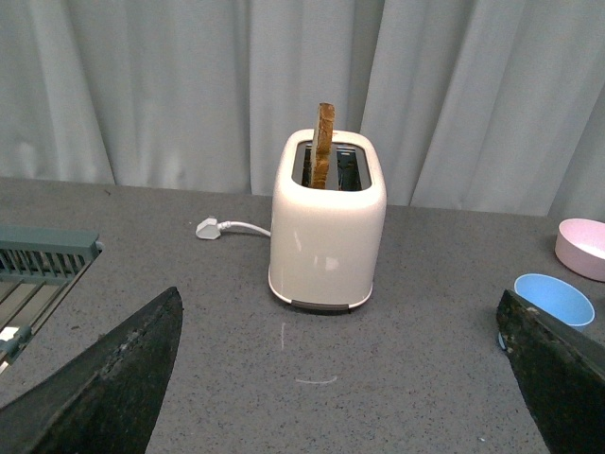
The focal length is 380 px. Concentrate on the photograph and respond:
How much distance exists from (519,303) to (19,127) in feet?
2.808

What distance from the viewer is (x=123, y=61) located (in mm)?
618

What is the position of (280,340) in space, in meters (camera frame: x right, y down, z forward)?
(-0.025, 0.126, 0.439)

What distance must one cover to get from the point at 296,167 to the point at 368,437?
29.6cm

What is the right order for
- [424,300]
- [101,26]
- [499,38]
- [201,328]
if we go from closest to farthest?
[201,328], [424,300], [499,38], [101,26]

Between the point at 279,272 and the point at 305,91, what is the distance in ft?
1.055

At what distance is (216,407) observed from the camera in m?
0.368

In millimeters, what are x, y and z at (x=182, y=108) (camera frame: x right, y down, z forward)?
(-207, -215, 652)

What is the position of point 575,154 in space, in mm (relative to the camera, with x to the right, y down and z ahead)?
(487, -139, 666)

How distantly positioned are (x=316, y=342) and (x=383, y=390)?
90 millimetres

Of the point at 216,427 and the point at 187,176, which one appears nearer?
the point at 216,427

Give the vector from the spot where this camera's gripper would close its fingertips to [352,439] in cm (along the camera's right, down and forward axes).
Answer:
(3.8, 17.2, 24.9)

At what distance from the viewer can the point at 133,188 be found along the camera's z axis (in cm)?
73.4

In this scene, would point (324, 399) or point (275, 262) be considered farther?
point (275, 262)

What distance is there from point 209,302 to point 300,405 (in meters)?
0.180

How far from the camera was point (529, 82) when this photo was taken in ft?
1.926

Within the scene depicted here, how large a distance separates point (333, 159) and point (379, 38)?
21.5cm

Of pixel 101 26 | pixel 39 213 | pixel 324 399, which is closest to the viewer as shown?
pixel 324 399

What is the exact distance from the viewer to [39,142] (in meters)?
0.709

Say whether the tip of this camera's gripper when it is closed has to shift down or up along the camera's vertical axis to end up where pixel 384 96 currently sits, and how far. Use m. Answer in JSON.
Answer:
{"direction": "up", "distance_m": 0.237}

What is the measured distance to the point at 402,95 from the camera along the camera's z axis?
0.601 meters

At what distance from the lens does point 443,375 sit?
16.27 inches

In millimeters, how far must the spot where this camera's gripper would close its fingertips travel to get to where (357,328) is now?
377

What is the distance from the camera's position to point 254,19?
559mm

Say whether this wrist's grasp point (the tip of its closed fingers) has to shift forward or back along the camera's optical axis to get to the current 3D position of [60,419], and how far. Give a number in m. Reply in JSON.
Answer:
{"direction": "back", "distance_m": 0.043}

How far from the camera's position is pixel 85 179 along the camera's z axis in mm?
736
